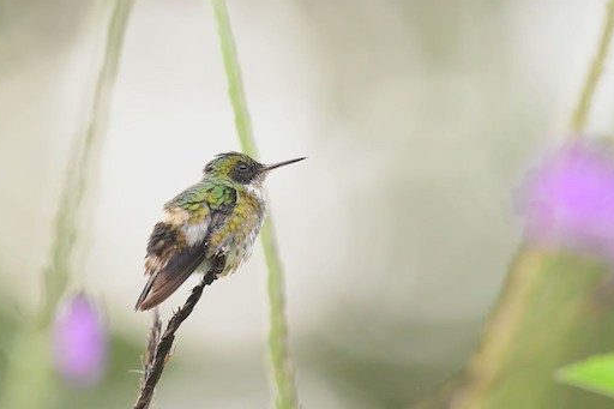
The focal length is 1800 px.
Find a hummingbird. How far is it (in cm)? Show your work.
Position in the image: (206, 226)
Edges: (134, 307), (300, 157)
Apparent span = sqrt((300 - 134)**2 + (307 - 157)**2) = 224 px
Physical span ~ 5.4 cm
Distance from the camera = focal length * physical span / apparent span = 1800 * 5.4 / 224 = 43.4 cm
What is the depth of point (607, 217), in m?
0.521
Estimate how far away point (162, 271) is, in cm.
38.5
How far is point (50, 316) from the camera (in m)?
0.409
